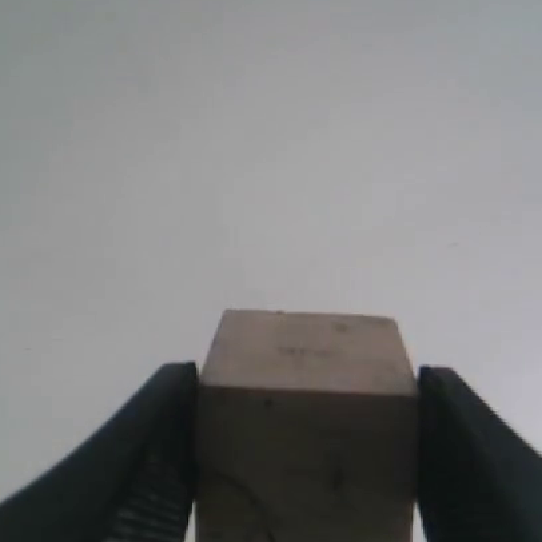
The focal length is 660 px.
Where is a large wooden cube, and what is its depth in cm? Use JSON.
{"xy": [306, 427], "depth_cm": 9.8}
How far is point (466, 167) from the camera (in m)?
0.45
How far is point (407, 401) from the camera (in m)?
0.11
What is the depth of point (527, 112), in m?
0.43
